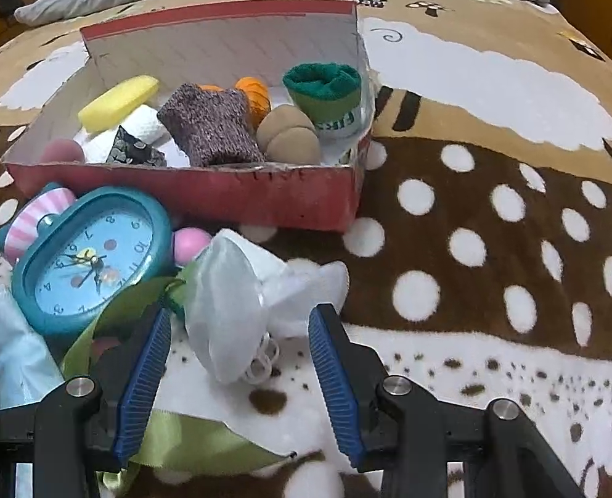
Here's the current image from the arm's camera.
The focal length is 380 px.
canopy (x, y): Not visible.
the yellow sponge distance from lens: 289 millimeters.
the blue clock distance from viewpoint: 197 millimeters.
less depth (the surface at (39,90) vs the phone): Not in view.
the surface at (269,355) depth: 184 millimeters.
